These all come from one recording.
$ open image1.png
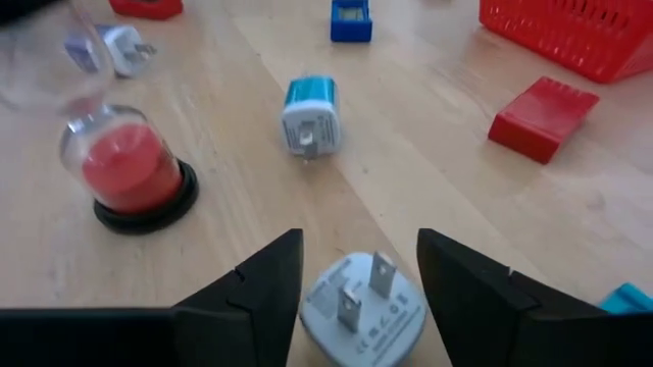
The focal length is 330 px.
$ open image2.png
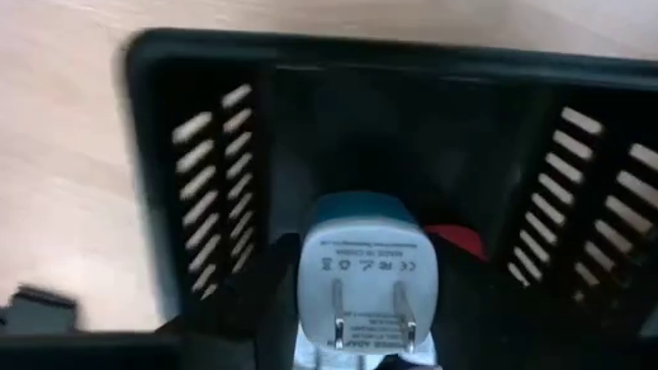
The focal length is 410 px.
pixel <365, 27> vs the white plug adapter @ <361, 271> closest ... The white plug adapter @ <361, 271>
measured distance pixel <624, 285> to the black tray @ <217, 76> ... 4.3 inches
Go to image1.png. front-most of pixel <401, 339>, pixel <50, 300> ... Pixel <401, 339>
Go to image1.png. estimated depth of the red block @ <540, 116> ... 7.0 inches
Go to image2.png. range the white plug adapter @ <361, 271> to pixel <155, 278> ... 4.5 inches
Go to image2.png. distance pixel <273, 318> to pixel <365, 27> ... 3.3 inches
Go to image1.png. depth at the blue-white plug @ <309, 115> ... 6.4 inches
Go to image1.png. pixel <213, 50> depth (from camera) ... 10.9 inches
